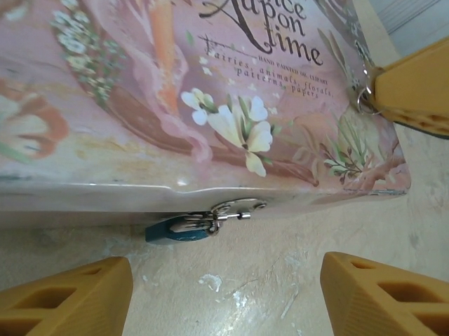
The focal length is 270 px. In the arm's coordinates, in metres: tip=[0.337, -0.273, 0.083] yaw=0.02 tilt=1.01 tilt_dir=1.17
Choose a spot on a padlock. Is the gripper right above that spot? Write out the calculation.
Padlock: at (173, 232)
Going straight down, the gripper lands at: (155, 273)
Error right in the image ≈ -0.010 m (measured in the arm's xy plane; from this camera angle, the point appears right of the landing spot)
Error up in the image ≈ 0.014 m
Image right, in the arm's axes = (cos(yaw), sin(yaw)) = (cos(0.02), sin(0.02)) = (1.000, 0.020)
Image up, in the arm's axes = (-sin(yaw), cos(yaw)) = (-0.020, 1.000)
Move = error right × image right + error up × image up = -0.010 × (1.000, 0.020) + 0.014 × (-0.020, 1.000) = (-0.010, 0.014) m
Target = tip + move = (0.337, -0.273) + (-0.010, 0.014) = (0.327, -0.259) m
Distance to move = √((-0.010)² + 0.014²) = 0.017 m
Lined up (within 0.02 m)? 0.017 < 0.02, so yes
